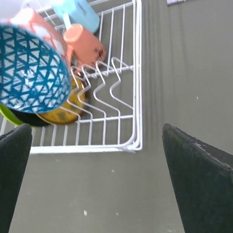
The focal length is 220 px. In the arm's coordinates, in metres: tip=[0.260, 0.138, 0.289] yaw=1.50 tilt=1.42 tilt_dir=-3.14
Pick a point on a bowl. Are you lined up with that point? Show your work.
Bowl: at (25, 70)
Spot straight below the gripper: (171, 187)
Offset right in the picture ≈ -0.124 m
Offset up in the picture ≈ 0.117 m
Picture right, in the arm's axes = (cos(yaw), sin(yaw)) = (cos(1.50), sin(1.50)) = (0.071, 0.997)
Picture up, in the arm's axes = (-sin(yaw), cos(yaw)) = (-0.997, 0.071)
Move = offset right × picture right + offset up × picture up = -0.124 × (0.071, 0.997) + 0.117 × (-0.997, 0.071) = (-0.125, -0.115) m
Goal = tip + move = (0.260, 0.138) + (-0.125, -0.115) = (0.135, 0.023) m
Length of the move = √((-0.125)² + (-0.115)²) = 0.170 m
Lined up (within 0.02 m)? 0.170 ≥ 0.02, so no
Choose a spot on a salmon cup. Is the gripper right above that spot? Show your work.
Salmon cup: at (84, 45)
Spot straight below the gripper: (171, 187)
Offset right in the picture ≈ -0.118 m
Offset up in the picture ≈ 0.272 m
Picture right, in the arm's axes = (cos(yaw), sin(yaw)) = (cos(1.50), sin(1.50)) = (0.071, 0.997)
Picture up, in the arm's axes = (-sin(yaw), cos(yaw)) = (-0.997, 0.071)
Move = offset right × picture right + offset up × picture up = -0.118 × (0.071, 0.997) + 0.272 × (-0.997, 0.071) = (-0.280, -0.098) m
Goal = tip + move = (0.260, 0.138) + (-0.280, -0.098) = (-0.020, 0.040) m
Length of the move = √((-0.280)² + (-0.098)²) = 0.297 m
Lined up (within 0.02 m)? 0.297 ≥ 0.02, so no
